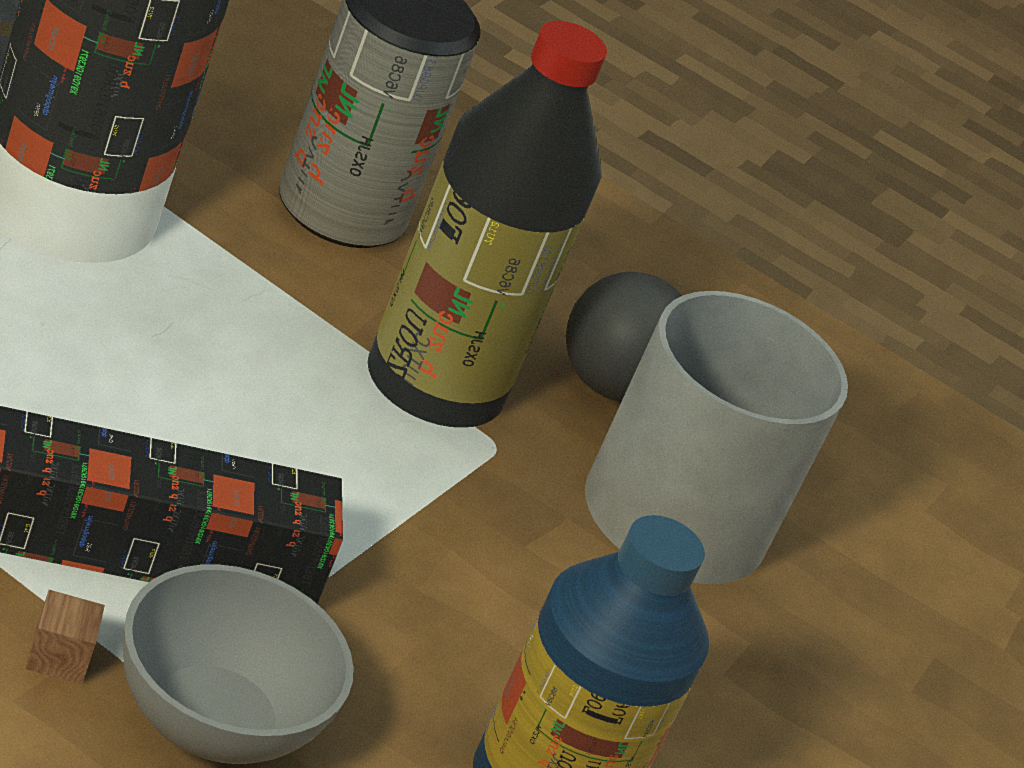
> Can you tell me whether the ball or the bottle at <605, 659> is closer to the camera?
The bottle.
> Ignore everything else; how wide is the block at <65, 637>?
23 mm.
> What's the camera's distance to the bowl?
1151 mm.
